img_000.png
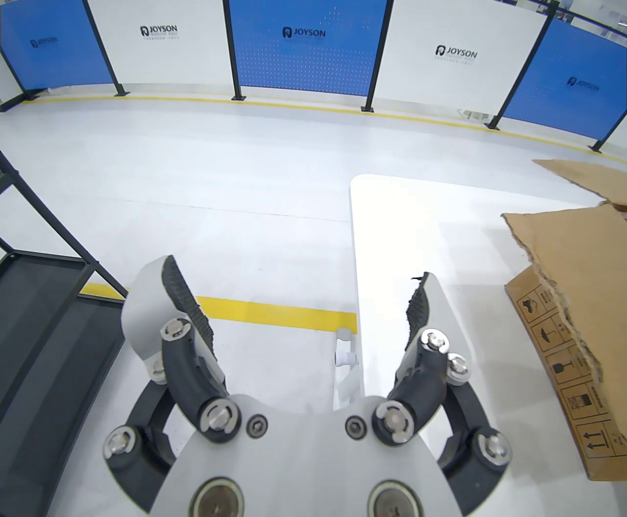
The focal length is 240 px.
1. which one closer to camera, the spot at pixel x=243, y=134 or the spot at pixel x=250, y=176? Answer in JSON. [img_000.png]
{"result": "spot at pixel x=250, y=176"}
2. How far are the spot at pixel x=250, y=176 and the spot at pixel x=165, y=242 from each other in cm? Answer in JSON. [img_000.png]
{"result_cm": 71}
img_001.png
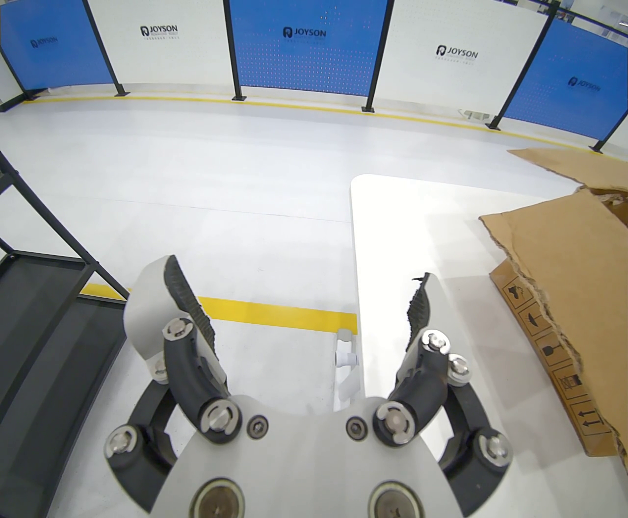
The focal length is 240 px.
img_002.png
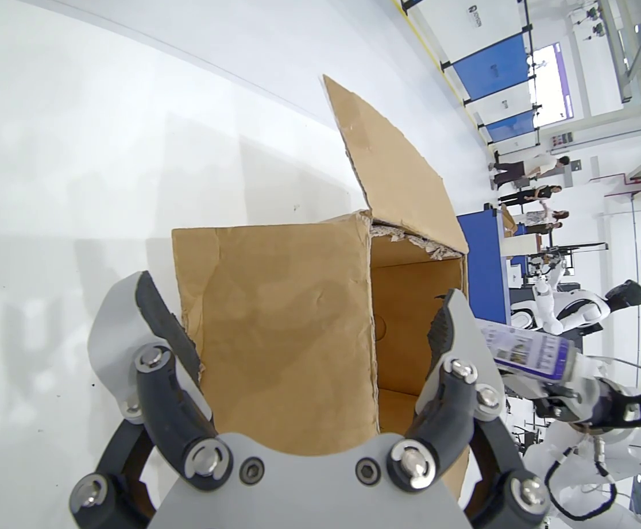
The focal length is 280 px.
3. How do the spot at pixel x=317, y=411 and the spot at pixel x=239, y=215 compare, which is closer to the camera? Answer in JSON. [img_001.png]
{"result": "spot at pixel x=317, y=411"}
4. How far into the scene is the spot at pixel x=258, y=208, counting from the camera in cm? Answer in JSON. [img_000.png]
{"result_cm": 141}
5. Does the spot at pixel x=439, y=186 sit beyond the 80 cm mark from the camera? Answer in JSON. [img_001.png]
{"result": false}
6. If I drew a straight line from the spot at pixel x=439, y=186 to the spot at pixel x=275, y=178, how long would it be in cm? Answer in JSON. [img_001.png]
{"result_cm": 129}
